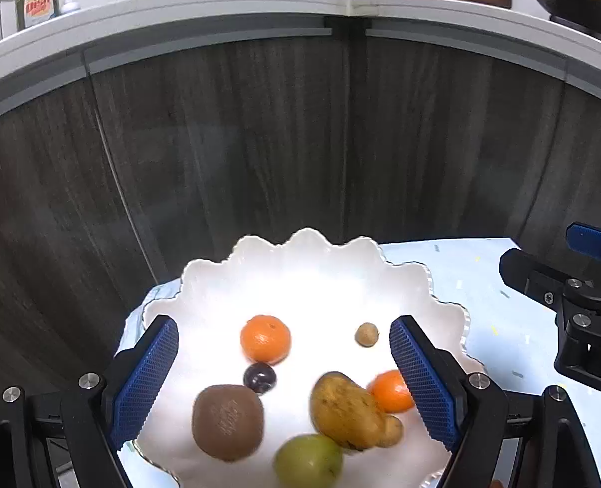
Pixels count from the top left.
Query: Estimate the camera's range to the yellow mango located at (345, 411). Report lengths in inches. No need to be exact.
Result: The depth is 8 inches.
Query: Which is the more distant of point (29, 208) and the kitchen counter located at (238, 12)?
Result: The more distant is the kitchen counter located at (238, 12).
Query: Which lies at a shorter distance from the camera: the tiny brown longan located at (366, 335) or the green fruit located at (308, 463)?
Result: It looks like the green fruit is nearer.
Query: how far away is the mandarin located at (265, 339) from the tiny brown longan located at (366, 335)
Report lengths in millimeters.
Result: About 95 millimeters apart.
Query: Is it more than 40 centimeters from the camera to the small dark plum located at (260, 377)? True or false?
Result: false
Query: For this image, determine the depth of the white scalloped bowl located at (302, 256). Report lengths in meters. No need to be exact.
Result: 0.32 meters, roughly.
